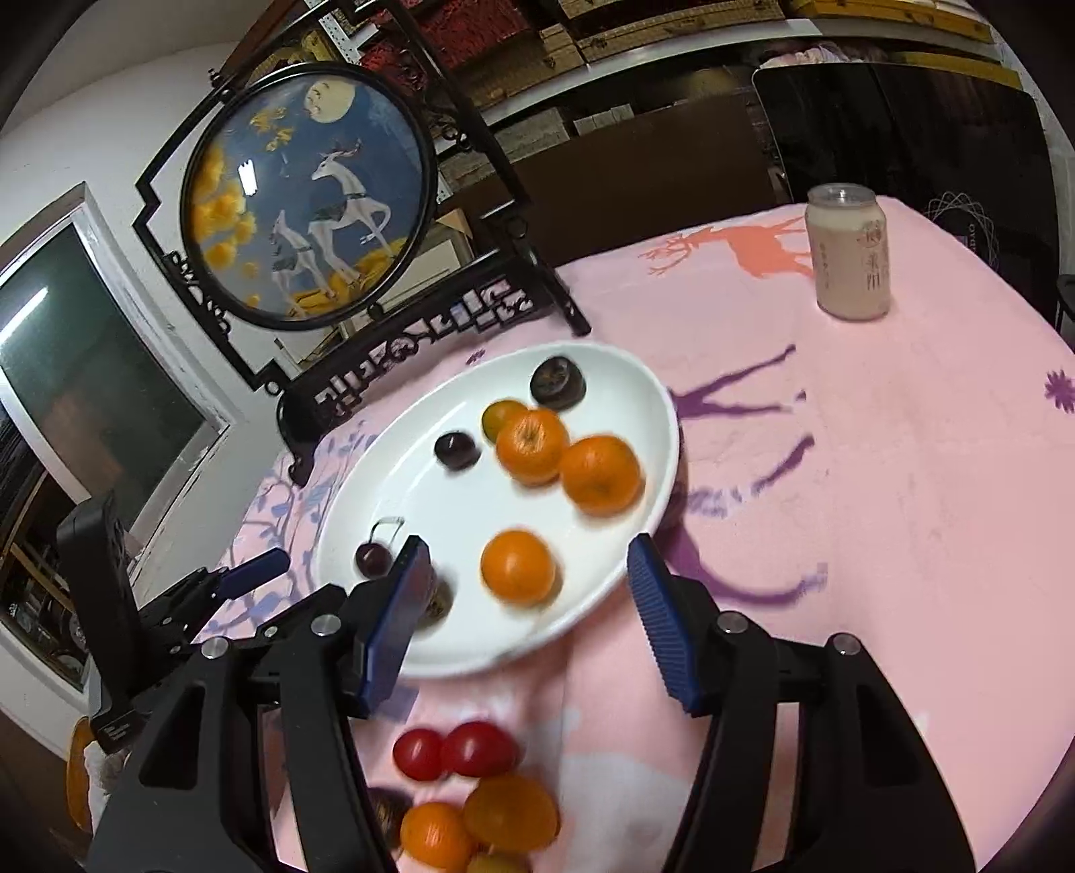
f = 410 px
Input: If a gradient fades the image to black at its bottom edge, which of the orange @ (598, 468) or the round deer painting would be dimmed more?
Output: the orange
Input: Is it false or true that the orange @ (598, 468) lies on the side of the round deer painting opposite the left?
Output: true
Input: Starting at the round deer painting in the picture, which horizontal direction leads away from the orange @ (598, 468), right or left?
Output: left
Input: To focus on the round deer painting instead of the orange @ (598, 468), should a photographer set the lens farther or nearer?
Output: farther
